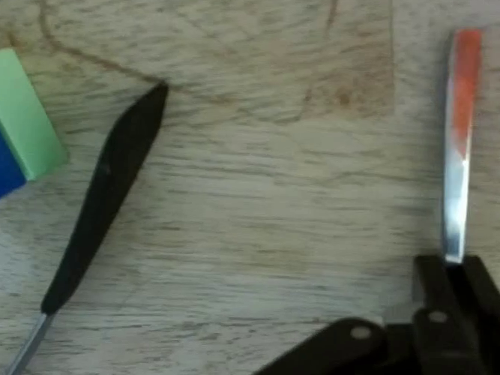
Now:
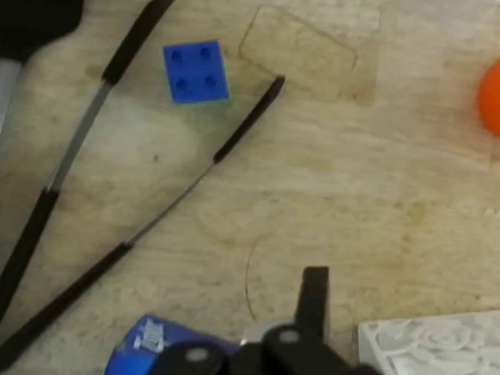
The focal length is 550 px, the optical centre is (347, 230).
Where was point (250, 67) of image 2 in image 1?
[83, 66]
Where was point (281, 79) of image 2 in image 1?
[160, 86]
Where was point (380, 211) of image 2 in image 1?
hidden
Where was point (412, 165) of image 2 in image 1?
[499, 234]
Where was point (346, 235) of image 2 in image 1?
out of view
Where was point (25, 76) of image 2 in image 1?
out of view
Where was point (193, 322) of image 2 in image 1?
out of view
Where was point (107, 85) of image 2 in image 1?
out of view
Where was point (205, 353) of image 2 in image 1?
on the gripper
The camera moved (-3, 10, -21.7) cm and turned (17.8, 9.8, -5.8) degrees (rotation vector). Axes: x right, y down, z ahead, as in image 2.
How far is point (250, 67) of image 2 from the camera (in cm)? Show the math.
In image 1: (83, 66)
Lens distortion: small
Without the rotation = (83, 66) rotated by (-17.8, -9.8, 5.8) degrees = (-16, 203)
Disparity in x = -16 − 250 = -266 px
Pixels from centre = -16 − 347 = -363 px
Depth = (focal length × move right − pixels from centre × move ahead) ÷ disparity = (550 × (-3) − (-363) × (-21.7)) ÷ (-266) = (-1650 − 7877.1) ÷ (-266) = -9527.1 ÷ (-266) = 35.8 cm
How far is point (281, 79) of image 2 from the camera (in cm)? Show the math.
In image 1: (160, 86)
Lens distortion: small
Without the rotation = (160, 86) rotated by (-17.8, -9.8, 5.8) degrees = (65, 233)
Disparity in x = 65 − 281 = -216 px
Pixels from centre = 65 − 347 = -282 px
Depth = (focal length × move right − pixels from centre × move ahead) ÷ disparity = (550 × (-3) − (-282) × (-21.7)) ÷ (-216) = (-1650 − 6119.4) ÷ (-216) = -7769.4 ÷ (-216) = 36.0 cm
